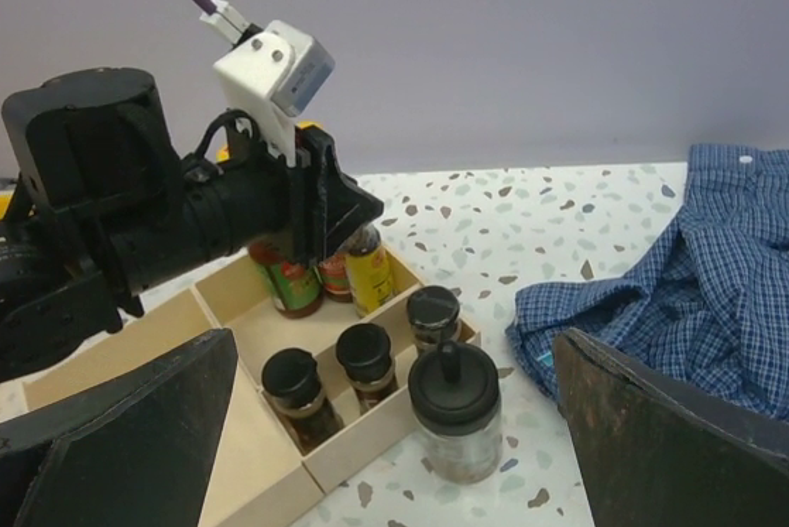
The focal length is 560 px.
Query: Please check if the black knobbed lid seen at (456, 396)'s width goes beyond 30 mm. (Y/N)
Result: Y
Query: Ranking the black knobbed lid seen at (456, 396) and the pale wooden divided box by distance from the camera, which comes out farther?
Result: the pale wooden divided box
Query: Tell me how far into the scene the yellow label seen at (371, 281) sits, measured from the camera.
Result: 496 mm
